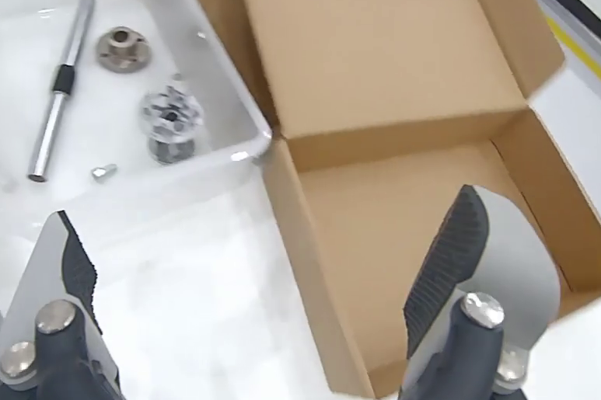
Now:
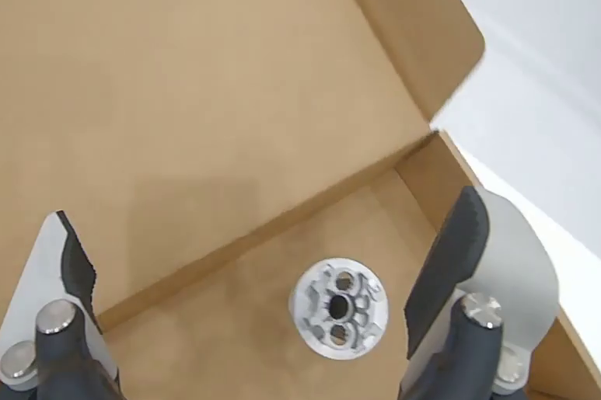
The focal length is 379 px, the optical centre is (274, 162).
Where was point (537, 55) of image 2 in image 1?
hidden
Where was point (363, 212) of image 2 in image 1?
[471, 154]
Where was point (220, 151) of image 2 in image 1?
[423, 74]
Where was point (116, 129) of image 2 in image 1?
[375, 46]
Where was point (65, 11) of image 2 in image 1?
out of view
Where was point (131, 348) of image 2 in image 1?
[334, 179]
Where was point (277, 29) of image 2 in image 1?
[453, 31]
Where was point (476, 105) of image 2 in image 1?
hidden
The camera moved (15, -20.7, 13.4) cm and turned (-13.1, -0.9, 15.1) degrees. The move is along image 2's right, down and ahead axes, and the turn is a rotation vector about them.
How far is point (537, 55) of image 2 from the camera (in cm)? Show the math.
Same point in image 1: hidden, so can't triangulate
Depth by eye ≈ 104.1 cm
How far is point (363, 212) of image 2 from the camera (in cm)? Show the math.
Same point in image 1: (471, 154)
Lens distortion: small
Without the rotation = (471, 154) rotated by (13.1, 0.9, -15.1) degrees = (467, 10)
Shift in y = 10 - 212 = -202 px
Pixels from centre = 10 - 162 = -152 px
Depth = (focal length × move down - pixels from centre × move ahead) / shift = (379 × (-20.7) - (-152) × 13.4) / (-202) = (-7845.3 - (-2036.8)) / (-202) = -5808.5 / (-202) = 28.8 cm
